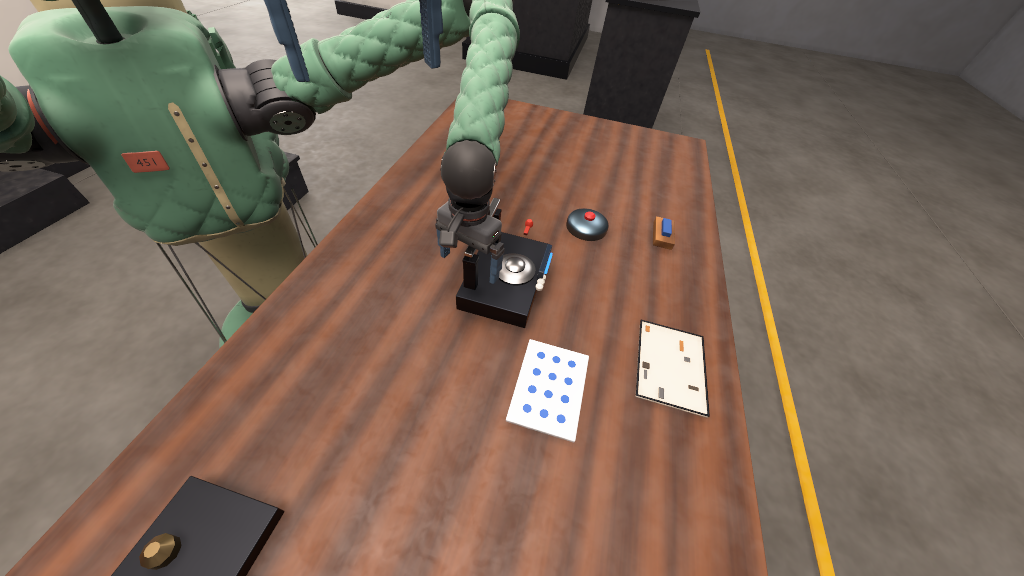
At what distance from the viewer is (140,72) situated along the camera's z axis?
0.707 m

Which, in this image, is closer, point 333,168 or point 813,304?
point 813,304

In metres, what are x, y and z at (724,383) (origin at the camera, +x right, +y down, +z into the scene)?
(0.410, 0.184, 0.713)

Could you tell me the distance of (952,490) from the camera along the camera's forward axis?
1458mm

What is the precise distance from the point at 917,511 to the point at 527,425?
70.83 inches

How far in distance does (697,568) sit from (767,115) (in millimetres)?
4469

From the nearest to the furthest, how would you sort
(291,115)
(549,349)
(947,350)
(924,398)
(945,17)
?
1. (549,349)
2. (291,115)
3. (924,398)
4. (947,350)
5. (945,17)

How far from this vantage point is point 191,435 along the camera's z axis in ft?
1.885

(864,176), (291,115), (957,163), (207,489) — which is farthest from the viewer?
(957,163)

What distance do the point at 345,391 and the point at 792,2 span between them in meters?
7.333

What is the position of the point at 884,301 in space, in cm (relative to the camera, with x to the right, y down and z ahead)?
(213.1, 7.7, 211.8)

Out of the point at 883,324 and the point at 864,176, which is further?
the point at 864,176

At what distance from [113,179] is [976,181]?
5.419 metres

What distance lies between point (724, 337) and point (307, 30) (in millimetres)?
5309

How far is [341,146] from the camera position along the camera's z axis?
269.0 cm

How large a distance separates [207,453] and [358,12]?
5.596 m

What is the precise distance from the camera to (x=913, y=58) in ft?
16.936

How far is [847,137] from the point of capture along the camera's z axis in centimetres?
352.9

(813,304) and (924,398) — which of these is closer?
(924,398)

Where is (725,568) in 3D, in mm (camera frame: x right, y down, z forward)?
(301, 395, 521)

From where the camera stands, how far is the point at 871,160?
10.687ft

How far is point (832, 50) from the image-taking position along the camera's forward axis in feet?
17.488

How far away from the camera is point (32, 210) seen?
1881 millimetres
